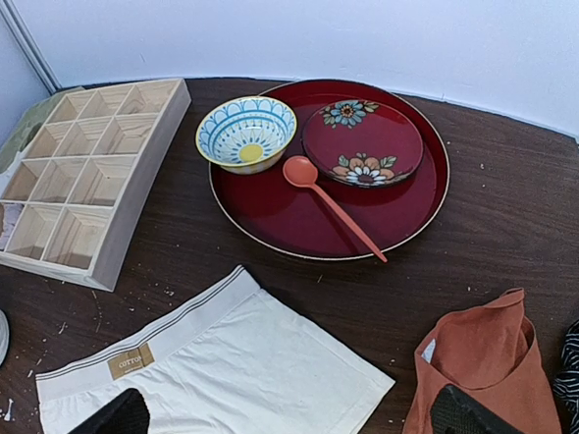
If the hand keeps moving straight where it points, how far until the fingertips are level with the orange garment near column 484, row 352? -> 14.2 centimetres more.
In this wrist-cam shot, is the wooden divider tray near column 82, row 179 on the left or the right side of the fingers? -> My answer: left.
Forward distance along the tool axis, fingertips to the wooden divider tray? -> Approx. 33.1 centimetres.
